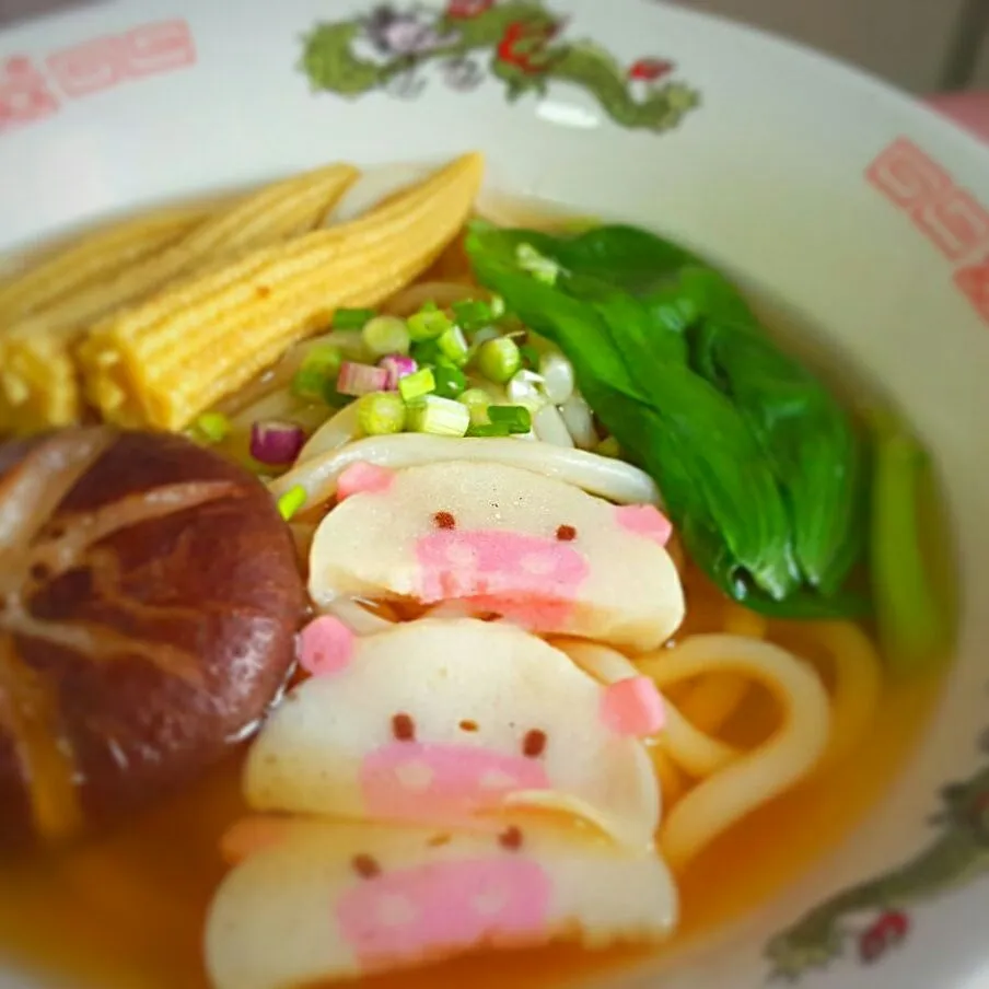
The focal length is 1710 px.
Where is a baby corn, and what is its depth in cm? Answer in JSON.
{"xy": [266, 305], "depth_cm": 20.3}
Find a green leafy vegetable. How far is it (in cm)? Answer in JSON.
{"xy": [700, 408], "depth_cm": 20.2}
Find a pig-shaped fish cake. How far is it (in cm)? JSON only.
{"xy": [454, 731], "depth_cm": 17.5}
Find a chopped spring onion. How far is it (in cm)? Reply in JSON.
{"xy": [439, 417], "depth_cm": 19.7}
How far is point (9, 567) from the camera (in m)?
0.17
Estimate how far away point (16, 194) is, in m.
0.21
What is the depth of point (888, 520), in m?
0.20
